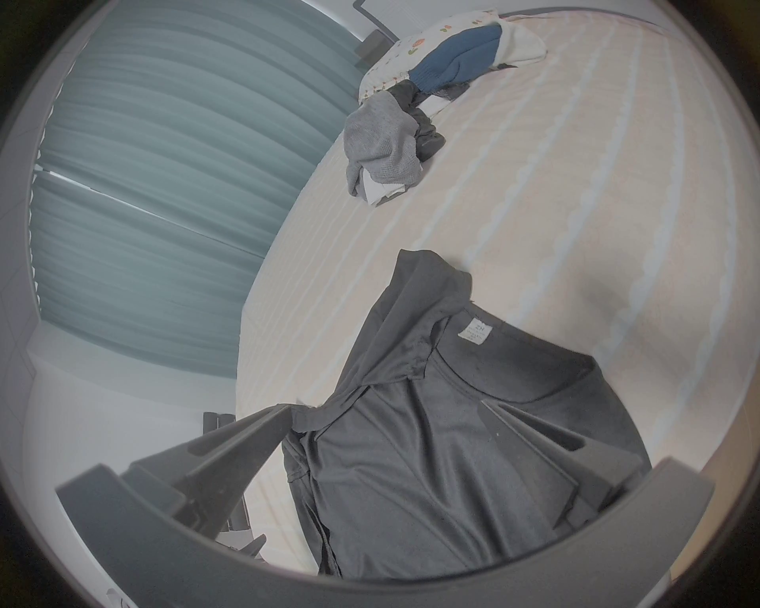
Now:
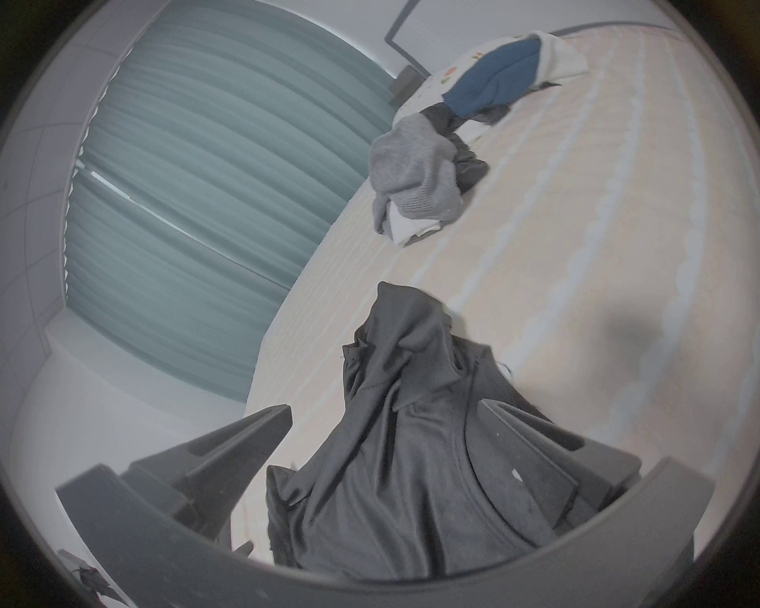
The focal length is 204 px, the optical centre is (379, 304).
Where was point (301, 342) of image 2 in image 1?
[289, 300]
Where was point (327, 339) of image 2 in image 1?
[313, 292]
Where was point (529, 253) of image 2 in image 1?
[466, 207]
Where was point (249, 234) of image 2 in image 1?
[218, 207]
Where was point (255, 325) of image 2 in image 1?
[233, 297]
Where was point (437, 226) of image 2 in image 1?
[402, 189]
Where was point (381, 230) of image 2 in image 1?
[355, 193]
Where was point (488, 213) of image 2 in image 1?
[441, 178]
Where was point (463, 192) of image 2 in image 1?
[423, 162]
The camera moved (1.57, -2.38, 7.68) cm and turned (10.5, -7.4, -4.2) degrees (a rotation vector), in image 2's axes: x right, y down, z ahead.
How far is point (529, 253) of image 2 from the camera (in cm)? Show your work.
Match in image 1: (466, 207)
Lens distortion: too large to triangulate
Depth ~ 14.5 cm
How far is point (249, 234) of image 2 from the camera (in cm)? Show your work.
Match in image 1: (218, 207)
Lens distortion: too large to triangulate
Depth ~ 123.7 cm
